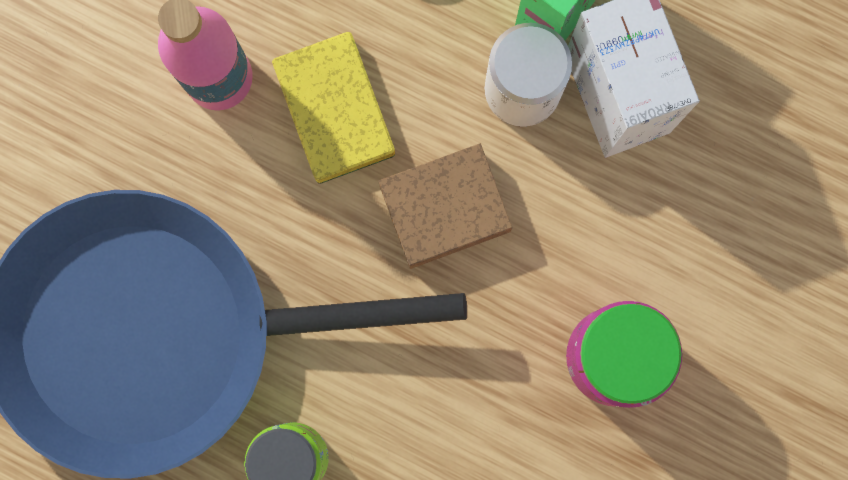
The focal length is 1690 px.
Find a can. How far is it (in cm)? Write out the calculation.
Location: (527, 74)
Edges: (489, 62), (564, 87)
Size in the image = sqrt((564 - 489)**2 + (87 - 62)**2) = 79 px
True size ~ 6.3 cm
Distance = focal length * true size / size in the image = 1690 * 6.3 / 79 = 134.8 cm
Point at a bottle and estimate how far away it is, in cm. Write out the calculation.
Location: (203, 55)
Edges: (171, 73), (232, 32)
Size in the image = sqrt((232 - 171)**2 + (73 - 32)**2) = 73 px
True size ~ 5.8 cm
Distance = focal length * true size / size in the image = 1690 * 5.8 / 73 = 134.3 cm
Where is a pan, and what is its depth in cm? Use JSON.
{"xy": [145, 332], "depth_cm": 144.5}
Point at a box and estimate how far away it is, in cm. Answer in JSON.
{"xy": [630, 73], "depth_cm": 129.9}
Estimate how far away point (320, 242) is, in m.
1.46
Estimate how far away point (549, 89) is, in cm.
134.3
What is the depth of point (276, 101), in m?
1.47
